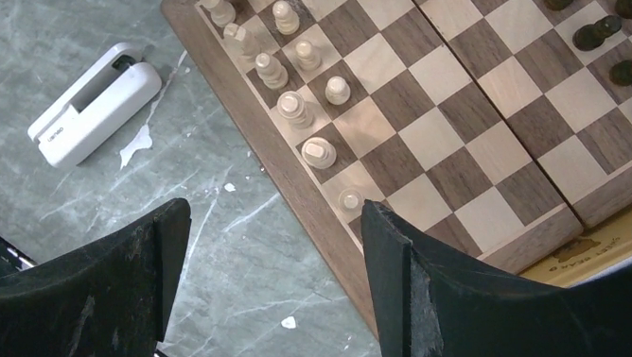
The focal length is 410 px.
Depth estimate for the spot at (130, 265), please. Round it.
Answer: 9 cm
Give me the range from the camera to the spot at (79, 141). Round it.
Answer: 29 cm
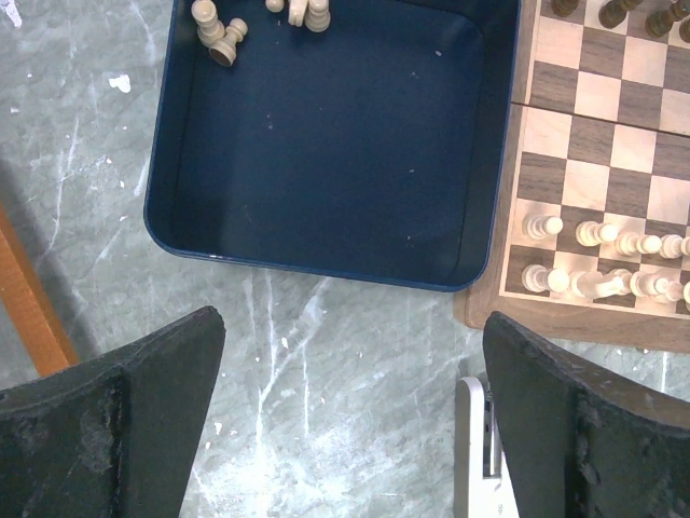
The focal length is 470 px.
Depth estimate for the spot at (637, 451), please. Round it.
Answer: 6 cm
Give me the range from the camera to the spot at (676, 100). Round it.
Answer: 30 cm
